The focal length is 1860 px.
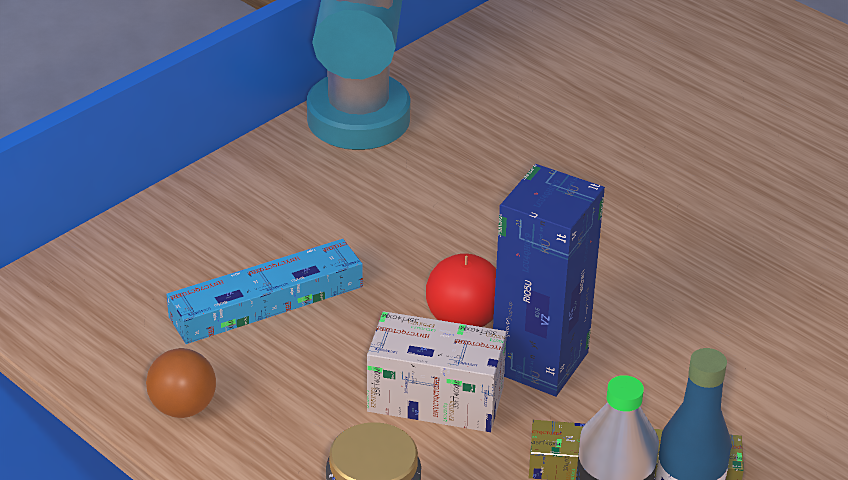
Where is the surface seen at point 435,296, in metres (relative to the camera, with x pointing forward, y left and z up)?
(1.871, -0.012, -0.057)

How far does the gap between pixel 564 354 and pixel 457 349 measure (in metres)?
0.112

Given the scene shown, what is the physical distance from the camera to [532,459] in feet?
5.674

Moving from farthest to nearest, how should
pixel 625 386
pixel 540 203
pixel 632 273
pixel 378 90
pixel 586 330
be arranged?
pixel 378 90, pixel 632 273, pixel 586 330, pixel 540 203, pixel 625 386

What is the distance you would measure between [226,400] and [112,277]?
0.228 meters

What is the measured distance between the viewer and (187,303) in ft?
6.170

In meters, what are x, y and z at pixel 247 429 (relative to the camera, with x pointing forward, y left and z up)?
(1.790, 0.170, -0.182)

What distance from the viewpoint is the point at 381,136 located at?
213.6cm

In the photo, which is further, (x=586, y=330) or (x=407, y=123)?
(x=407, y=123)

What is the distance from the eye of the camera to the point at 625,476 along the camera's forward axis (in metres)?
1.571

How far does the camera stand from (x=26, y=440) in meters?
2.132

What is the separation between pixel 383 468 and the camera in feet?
5.308

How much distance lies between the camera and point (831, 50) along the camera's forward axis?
232.5 cm

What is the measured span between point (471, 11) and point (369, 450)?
2.927ft

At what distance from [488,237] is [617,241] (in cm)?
14.0

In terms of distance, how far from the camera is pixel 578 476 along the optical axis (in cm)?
161.0

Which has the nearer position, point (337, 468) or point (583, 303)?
point (337, 468)
